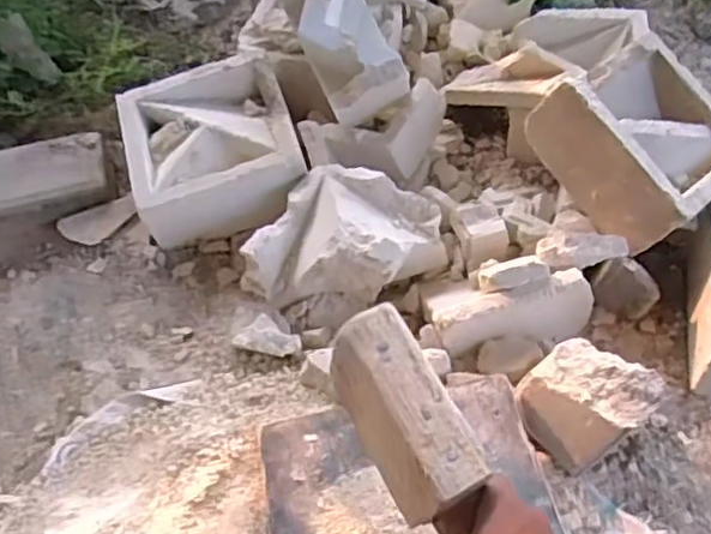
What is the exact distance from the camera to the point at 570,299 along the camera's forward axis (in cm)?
79.0

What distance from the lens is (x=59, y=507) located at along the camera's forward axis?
696 millimetres

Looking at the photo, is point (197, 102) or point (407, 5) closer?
point (197, 102)

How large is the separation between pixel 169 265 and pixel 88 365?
15.9cm

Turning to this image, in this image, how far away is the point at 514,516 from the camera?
1.631ft

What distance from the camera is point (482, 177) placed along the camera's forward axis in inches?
40.41

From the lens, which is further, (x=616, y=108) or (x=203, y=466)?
(x=616, y=108)

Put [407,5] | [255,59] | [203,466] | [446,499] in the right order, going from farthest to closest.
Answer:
1. [407,5]
2. [255,59]
3. [203,466]
4. [446,499]

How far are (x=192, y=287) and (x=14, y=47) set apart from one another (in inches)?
19.43

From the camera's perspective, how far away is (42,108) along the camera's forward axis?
1112 millimetres

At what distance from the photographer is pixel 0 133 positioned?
1112 mm

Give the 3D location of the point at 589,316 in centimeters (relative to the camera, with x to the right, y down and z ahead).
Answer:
(26.1, 5.5, 82.4)

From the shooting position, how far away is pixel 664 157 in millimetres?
803

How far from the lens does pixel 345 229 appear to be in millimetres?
830

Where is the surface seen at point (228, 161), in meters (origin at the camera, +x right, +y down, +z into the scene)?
(-0.151, -0.126, 0.913)

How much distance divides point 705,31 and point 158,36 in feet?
2.841

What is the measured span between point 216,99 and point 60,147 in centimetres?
21.2

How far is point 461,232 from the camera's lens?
881mm

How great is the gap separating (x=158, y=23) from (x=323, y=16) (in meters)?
0.471

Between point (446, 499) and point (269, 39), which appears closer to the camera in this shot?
point (446, 499)

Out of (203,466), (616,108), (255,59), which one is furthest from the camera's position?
(255,59)

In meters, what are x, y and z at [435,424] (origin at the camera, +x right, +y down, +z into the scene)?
(0.054, 0.106, 0.504)

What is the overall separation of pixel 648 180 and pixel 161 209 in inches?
21.46
